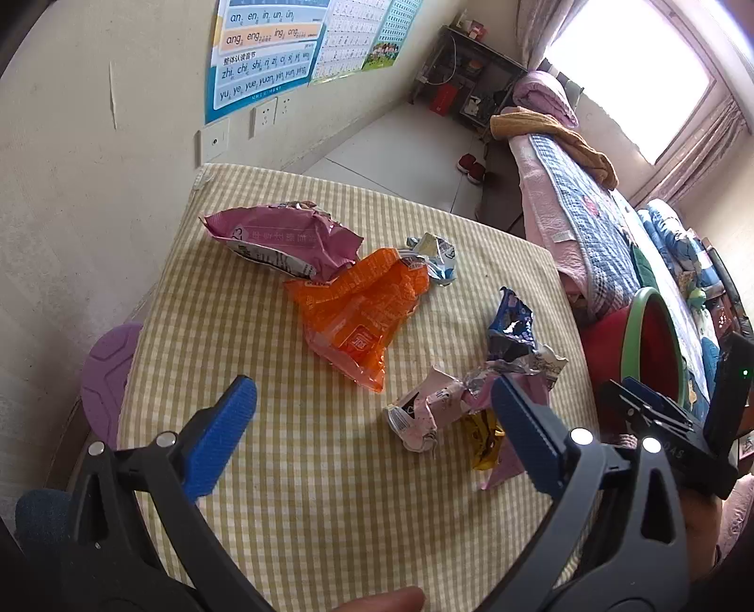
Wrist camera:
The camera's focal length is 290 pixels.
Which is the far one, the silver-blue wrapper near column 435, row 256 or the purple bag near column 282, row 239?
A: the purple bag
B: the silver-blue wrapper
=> B
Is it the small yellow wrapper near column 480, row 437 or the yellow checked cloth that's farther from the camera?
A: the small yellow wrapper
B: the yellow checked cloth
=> A
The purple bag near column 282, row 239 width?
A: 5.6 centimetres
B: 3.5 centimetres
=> A
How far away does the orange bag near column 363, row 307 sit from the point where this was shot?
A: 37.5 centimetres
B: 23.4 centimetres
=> B
